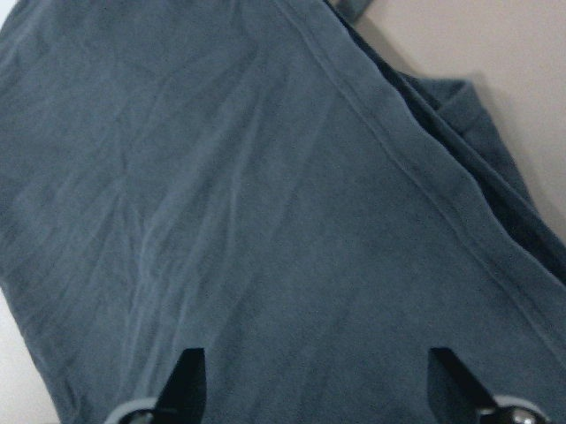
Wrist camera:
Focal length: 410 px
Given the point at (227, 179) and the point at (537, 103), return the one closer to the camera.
point at (537, 103)
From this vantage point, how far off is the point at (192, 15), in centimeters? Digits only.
28.2
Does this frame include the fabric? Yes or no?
Yes.
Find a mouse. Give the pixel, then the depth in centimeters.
No mouse visible.
